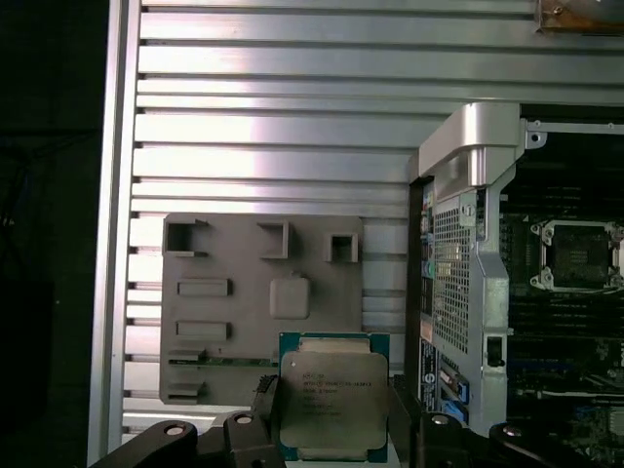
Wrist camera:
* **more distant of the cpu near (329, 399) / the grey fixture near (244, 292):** The grey fixture.
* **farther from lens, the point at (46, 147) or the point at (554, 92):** The point at (46, 147).
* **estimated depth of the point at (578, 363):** 40.1 cm.
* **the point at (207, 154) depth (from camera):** 43.4 cm.
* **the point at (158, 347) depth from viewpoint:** 42.5 cm.
